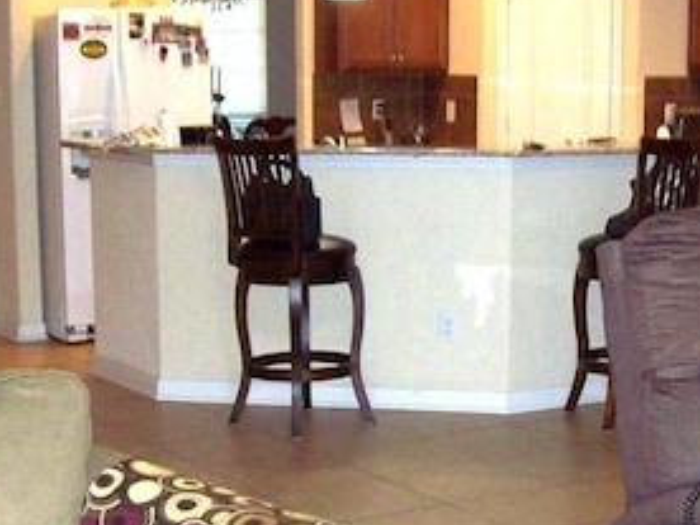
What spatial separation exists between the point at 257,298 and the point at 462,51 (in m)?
3.27

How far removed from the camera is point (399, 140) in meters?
9.91

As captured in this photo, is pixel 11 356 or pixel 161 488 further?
pixel 11 356

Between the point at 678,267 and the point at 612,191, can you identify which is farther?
the point at 612,191

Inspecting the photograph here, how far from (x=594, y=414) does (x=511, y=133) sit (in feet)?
10.1

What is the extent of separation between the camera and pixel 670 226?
11.3 ft

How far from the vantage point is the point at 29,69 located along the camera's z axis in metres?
8.54

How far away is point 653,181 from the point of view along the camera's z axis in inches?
249

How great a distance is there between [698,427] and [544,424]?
324cm

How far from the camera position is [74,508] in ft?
9.89

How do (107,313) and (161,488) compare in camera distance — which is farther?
(107,313)

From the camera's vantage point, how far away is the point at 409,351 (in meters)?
6.88

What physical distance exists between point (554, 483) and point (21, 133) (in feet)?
13.0

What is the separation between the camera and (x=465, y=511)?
17.5 ft

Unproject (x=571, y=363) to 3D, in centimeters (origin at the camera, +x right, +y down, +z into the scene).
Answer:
(93, 43, 696)

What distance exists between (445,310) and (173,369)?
3.89 ft

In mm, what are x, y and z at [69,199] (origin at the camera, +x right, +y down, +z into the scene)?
(-1387, -313, 8459)

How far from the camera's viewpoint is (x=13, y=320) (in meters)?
8.77

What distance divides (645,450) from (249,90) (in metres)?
9.07

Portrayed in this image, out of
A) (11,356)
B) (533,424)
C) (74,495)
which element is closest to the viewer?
(74,495)

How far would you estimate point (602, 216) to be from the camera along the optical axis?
22.5ft

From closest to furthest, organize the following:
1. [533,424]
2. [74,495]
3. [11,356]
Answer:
1. [74,495]
2. [533,424]
3. [11,356]

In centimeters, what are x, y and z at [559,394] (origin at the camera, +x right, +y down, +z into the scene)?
(87, 55, 692)
